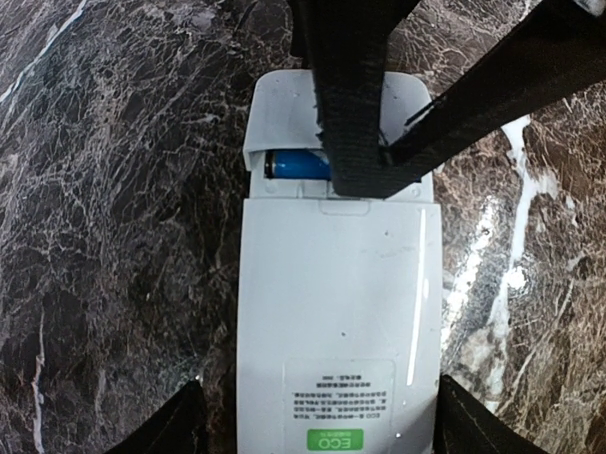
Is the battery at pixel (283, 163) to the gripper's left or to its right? left
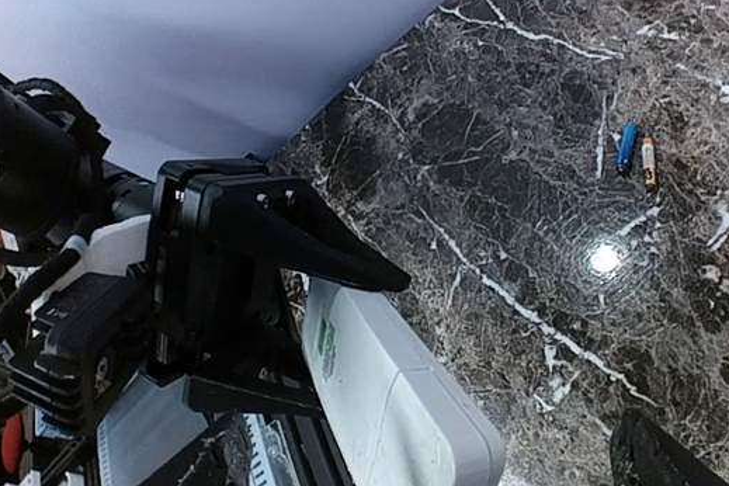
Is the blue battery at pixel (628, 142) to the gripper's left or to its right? right
